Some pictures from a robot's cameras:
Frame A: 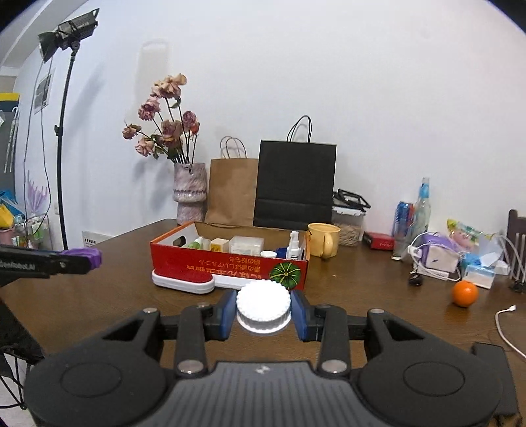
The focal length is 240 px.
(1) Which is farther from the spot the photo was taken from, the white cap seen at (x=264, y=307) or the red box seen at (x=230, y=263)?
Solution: red box
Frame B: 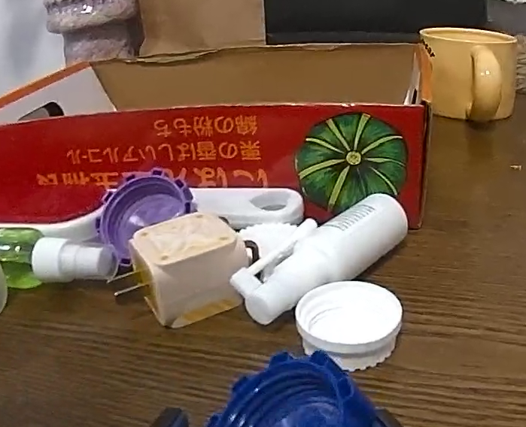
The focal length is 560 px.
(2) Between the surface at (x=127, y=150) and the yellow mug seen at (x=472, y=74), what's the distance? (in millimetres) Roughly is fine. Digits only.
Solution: 303
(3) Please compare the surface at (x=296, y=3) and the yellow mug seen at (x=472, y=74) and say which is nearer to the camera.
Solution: yellow mug seen at (x=472, y=74)
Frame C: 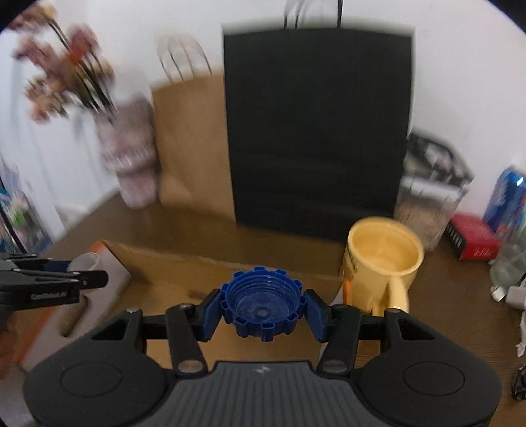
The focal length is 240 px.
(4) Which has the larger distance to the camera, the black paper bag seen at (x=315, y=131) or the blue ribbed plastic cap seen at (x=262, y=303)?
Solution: black paper bag
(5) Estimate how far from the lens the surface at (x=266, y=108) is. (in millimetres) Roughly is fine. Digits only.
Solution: 298
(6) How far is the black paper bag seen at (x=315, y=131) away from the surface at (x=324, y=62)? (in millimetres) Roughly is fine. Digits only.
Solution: 93
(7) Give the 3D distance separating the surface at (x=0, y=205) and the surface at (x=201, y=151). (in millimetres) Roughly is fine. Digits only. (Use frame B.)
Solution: 131
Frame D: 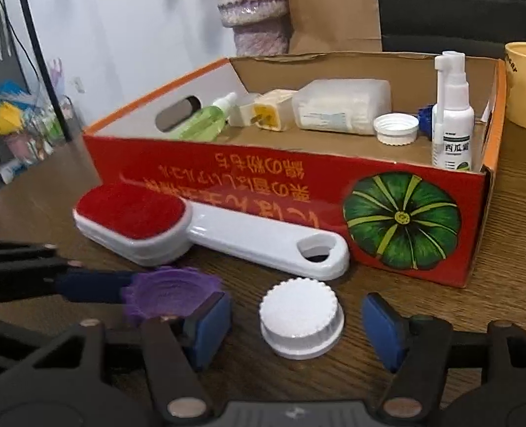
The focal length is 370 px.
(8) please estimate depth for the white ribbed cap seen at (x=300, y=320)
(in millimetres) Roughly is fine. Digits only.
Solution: 162
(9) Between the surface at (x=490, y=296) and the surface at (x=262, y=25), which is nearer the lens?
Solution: surface at (x=490, y=296)
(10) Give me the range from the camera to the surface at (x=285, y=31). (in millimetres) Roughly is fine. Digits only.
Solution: 649
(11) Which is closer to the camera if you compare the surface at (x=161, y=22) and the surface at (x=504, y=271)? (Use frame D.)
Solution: surface at (x=504, y=271)
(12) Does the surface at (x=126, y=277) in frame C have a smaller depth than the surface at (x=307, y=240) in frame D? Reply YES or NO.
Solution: NO
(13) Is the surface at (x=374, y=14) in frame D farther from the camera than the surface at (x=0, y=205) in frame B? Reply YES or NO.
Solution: YES
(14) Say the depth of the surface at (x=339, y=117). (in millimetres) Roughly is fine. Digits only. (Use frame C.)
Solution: 270
